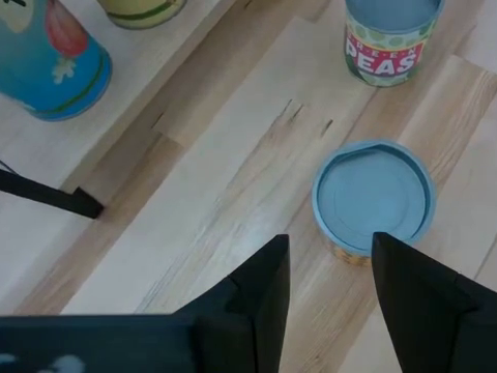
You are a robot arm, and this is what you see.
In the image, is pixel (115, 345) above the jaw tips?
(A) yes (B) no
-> B
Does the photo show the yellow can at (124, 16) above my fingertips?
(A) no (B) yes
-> B
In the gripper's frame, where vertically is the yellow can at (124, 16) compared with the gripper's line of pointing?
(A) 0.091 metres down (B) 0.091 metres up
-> B
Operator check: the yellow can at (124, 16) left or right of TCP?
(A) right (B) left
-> B
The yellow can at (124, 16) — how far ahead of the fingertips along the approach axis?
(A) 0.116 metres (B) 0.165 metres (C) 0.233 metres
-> B
